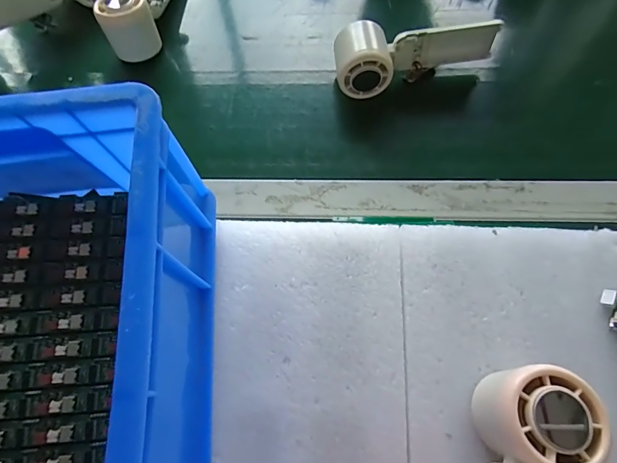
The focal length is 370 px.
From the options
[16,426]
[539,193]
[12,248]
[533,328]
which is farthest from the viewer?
[539,193]

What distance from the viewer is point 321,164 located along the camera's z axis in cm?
37.9

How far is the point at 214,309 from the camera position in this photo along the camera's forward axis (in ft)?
0.942

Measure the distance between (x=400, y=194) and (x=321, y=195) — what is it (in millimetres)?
76

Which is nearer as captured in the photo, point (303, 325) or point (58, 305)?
point (58, 305)

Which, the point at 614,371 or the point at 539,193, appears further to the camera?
the point at 539,193

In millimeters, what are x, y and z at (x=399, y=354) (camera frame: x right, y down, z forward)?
(66, 89, 268)

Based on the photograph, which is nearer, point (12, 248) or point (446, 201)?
point (12, 248)

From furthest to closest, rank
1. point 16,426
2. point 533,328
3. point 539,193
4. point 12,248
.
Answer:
point 539,193
point 533,328
point 12,248
point 16,426

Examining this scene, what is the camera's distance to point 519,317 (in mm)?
275

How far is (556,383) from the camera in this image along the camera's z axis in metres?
0.211

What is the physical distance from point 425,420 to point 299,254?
14.9 centimetres

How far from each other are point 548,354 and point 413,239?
12.4 centimetres

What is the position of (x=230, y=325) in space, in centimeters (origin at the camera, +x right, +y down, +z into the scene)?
(-6.0, 7.2, 28.3)

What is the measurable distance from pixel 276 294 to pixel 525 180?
25.9cm

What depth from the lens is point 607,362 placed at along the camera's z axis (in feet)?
0.858

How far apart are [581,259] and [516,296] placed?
64mm

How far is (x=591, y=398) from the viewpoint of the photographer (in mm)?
205

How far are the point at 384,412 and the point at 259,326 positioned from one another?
10.7 cm

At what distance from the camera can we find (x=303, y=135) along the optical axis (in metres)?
0.393

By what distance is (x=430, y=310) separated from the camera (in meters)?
0.279

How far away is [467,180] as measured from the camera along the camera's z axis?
35.8 centimetres

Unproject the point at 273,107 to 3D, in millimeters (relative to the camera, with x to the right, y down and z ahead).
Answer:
(-38, -135, 404)
